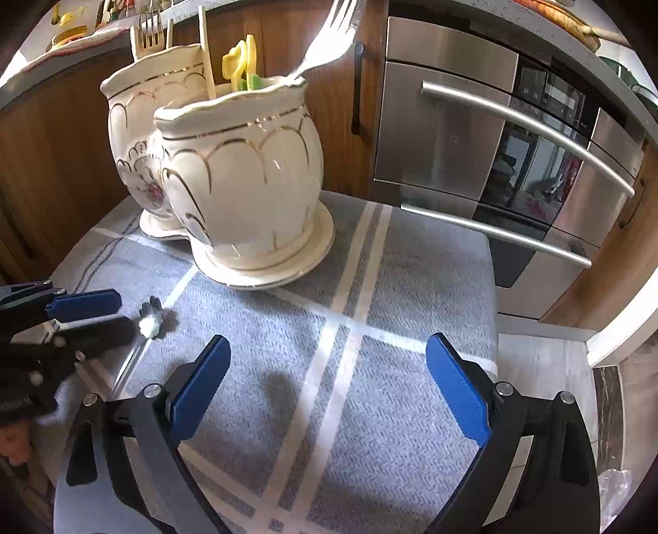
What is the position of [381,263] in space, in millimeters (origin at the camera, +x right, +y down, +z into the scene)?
(40, -4, 177)

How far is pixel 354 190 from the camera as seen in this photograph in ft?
1.46

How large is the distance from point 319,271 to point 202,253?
8.1cm

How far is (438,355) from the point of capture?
0.10 meters

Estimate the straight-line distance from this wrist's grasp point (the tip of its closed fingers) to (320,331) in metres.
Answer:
0.01

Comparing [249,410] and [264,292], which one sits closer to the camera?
[249,410]

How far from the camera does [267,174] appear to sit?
0.10 metres

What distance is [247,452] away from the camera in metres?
0.10

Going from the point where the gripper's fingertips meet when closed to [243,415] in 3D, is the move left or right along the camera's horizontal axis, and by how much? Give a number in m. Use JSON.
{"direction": "left", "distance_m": 0.043}

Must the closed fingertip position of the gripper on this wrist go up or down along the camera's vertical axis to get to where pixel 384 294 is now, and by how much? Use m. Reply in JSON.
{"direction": "up", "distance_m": 0.020}

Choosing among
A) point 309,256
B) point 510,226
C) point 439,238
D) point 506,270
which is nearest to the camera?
point 309,256

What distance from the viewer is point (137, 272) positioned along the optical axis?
0.563 ft

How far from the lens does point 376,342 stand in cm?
13.9

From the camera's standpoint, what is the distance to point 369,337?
5.53 inches

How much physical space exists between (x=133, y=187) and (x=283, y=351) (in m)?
0.15

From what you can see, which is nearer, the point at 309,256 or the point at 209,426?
the point at 209,426

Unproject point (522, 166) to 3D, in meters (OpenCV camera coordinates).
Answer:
(0.336, -0.176, 0.310)

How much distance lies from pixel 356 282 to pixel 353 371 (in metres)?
0.06

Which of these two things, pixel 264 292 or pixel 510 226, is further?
pixel 510 226

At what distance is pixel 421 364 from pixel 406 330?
0.02m

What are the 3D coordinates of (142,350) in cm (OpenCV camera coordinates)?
(-12.0, 5.3, 12.8)

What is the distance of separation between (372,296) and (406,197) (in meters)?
0.33

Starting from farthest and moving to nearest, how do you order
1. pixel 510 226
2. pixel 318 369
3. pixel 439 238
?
pixel 510 226, pixel 439 238, pixel 318 369

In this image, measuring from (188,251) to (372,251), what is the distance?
149mm

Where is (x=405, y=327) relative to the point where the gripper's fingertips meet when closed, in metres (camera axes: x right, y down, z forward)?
(0.047, -0.002, 0.015)

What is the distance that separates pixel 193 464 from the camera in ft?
0.28

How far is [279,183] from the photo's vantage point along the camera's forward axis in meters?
0.11
